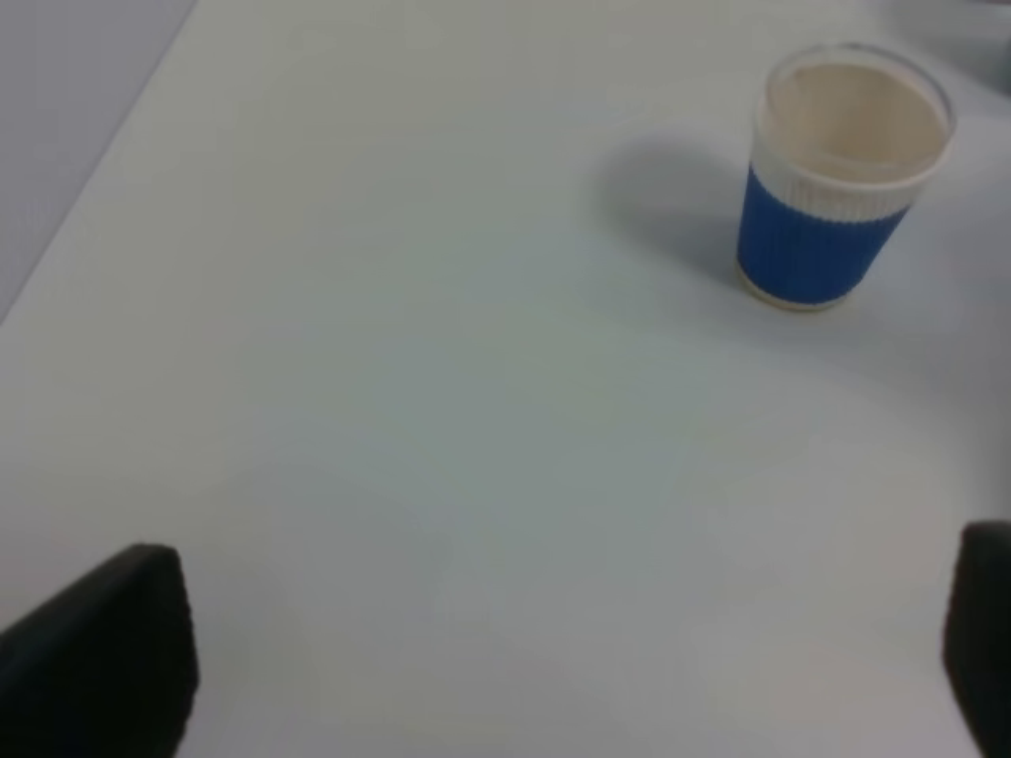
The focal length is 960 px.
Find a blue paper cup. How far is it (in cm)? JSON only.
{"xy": [838, 180], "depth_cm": 34.7}
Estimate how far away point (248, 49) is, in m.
0.529
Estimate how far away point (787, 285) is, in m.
0.409
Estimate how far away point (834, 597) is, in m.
0.352
